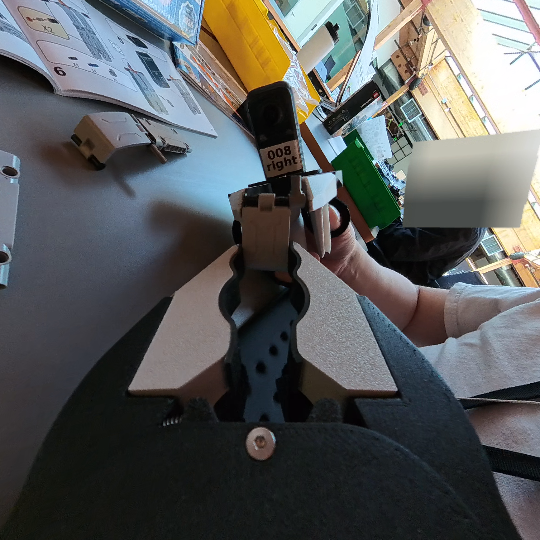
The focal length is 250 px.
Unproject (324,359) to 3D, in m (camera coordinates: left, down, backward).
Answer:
(-0.015, 0.025, -0.071)

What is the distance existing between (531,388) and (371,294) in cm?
19.5

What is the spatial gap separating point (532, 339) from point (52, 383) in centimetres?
36.4

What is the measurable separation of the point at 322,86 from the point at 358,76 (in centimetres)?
301.5

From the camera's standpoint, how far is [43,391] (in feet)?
0.34

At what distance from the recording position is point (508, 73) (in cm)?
452.7

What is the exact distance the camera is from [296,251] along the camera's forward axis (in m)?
0.12

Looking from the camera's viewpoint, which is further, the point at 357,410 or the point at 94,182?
the point at 94,182

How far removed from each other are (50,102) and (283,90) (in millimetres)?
175

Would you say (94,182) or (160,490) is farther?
(94,182)

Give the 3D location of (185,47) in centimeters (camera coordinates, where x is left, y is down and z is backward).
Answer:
(12.4, -32.5, -36.4)

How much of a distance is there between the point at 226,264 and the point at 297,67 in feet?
2.41

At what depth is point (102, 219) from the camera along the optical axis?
0.511ft

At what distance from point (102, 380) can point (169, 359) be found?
0.02m

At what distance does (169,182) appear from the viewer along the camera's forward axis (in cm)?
21.9

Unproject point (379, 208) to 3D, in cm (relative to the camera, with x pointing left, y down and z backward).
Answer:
(-35.5, -20.0, -81.5)

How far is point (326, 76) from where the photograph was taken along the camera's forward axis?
163.46 inches

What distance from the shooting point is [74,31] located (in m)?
0.20

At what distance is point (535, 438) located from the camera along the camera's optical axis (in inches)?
6.85

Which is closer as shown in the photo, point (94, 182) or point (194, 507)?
point (194, 507)

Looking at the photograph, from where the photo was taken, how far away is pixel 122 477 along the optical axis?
0.05m

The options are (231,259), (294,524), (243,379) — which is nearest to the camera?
(294,524)

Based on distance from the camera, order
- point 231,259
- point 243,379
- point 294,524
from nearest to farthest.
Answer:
point 294,524
point 231,259
point 243,379
